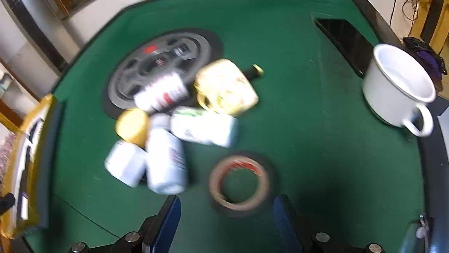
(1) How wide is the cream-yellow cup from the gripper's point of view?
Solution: 0.059 meters.
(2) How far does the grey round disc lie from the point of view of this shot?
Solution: 0.291 meters.
